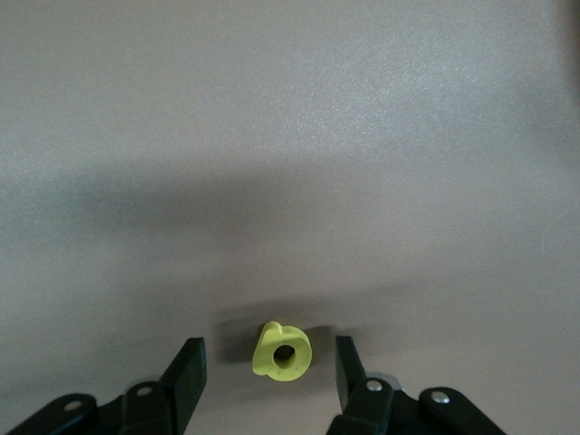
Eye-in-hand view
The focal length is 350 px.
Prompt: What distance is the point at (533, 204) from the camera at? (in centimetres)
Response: 16.7

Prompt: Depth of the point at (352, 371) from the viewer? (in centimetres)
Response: 12.6

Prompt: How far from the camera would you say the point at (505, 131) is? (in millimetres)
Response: 159

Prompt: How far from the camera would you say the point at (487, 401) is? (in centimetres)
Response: 18.6

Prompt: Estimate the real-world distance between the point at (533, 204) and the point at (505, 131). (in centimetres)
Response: 3.8

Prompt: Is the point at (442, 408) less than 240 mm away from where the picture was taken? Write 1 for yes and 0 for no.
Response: 1

